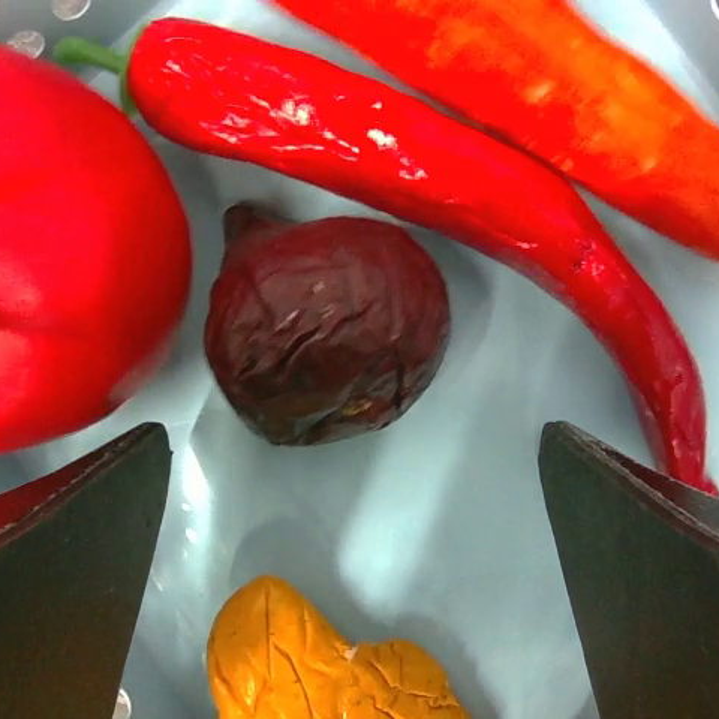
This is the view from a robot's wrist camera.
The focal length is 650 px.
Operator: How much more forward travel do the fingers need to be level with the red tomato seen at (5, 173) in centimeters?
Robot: 0.8 centimeters
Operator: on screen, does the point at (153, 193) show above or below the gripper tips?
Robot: above
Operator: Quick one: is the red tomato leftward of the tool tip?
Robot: yes
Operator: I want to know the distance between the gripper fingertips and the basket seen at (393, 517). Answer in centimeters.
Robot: 2.5 centimeters
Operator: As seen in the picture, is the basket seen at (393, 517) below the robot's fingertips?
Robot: yes
